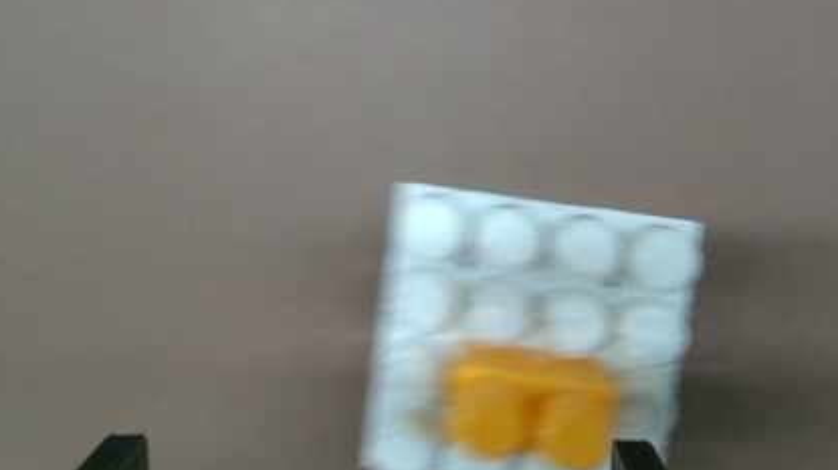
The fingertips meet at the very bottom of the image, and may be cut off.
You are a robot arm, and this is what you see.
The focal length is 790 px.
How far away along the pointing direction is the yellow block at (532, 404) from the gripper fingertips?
Approximately 0.131 m.

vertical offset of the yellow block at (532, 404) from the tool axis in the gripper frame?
0.043 m down.

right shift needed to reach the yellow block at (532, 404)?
Yes.

